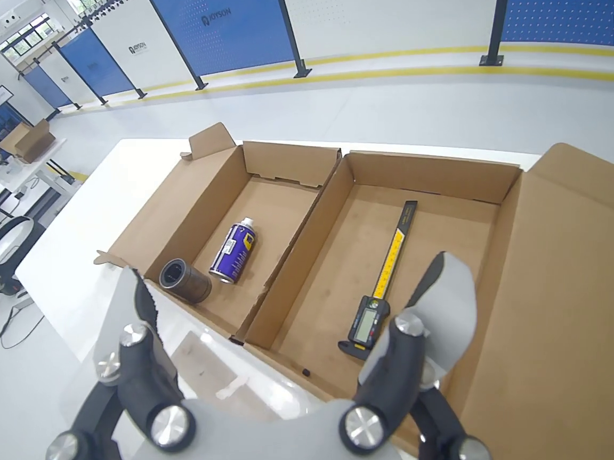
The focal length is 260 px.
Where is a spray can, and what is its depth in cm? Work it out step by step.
Location: (228, 263)
Edge pixels: (224, 243), (248, 255)
Size in pixels = √((248 - 224)² + (255 - 243)²) = 27 px
Physical size ≈ 4.4 cm
Depth = focal length · physical size / size in pixels = 260 · 4.4 / 27 = 42.4 cm
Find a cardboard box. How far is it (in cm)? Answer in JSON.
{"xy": [27, 142], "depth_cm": 196.8}
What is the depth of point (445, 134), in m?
1.408
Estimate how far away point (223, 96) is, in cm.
281.3
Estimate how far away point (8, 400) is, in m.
1.536
